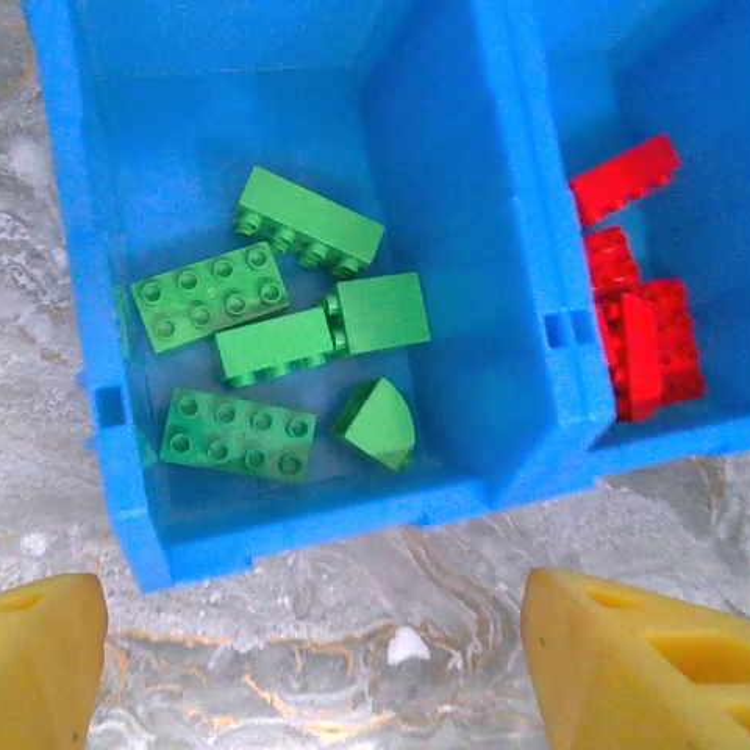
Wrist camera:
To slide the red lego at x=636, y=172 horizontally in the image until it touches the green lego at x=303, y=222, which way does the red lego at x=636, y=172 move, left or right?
left
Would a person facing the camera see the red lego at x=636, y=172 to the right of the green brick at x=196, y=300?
no
